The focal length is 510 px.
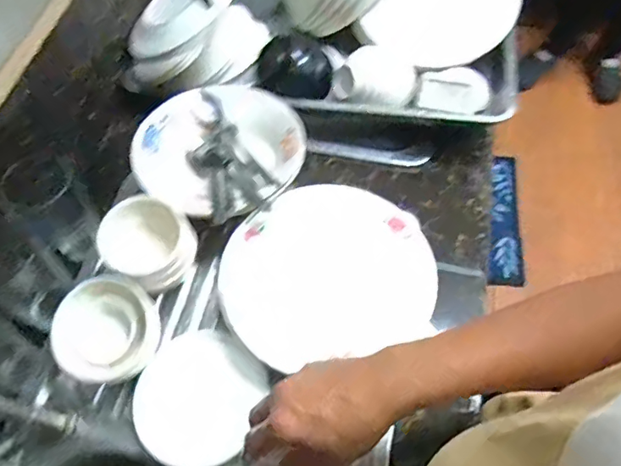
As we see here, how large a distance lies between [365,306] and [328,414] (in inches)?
8.20

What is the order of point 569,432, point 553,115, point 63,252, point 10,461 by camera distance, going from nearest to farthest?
point 569,432, point 10,461, point 63,252, point 553,115

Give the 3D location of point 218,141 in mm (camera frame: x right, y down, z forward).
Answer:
(-129, -127, 712)

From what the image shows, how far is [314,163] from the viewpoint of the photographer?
754mm

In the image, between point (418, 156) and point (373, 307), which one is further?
point (418, 156)

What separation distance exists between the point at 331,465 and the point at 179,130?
0.486 meters

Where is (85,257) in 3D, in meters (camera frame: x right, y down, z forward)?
(-0.308, 0.033, 0.700)

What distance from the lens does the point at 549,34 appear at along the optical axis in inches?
63.91

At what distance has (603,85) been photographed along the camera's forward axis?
5.455 ft

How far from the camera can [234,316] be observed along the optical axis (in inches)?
22.98

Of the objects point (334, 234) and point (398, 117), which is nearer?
point (334, 234)

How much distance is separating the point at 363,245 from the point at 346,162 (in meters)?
0.176

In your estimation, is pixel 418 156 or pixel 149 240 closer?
pixel 149 240

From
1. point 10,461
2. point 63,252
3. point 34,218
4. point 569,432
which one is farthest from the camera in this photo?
point 63,252

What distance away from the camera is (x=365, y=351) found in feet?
1.843

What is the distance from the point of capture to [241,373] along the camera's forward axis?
60.0 cm

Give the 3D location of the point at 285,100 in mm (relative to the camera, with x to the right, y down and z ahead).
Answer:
(-36, -189, 729)

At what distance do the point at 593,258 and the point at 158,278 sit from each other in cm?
186.3

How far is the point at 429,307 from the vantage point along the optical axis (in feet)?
1.922

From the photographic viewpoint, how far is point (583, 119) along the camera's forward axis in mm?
1771

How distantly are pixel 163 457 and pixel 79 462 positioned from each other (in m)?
0.109

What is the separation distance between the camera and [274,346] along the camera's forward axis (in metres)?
0.570

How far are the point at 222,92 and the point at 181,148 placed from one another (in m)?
0.108
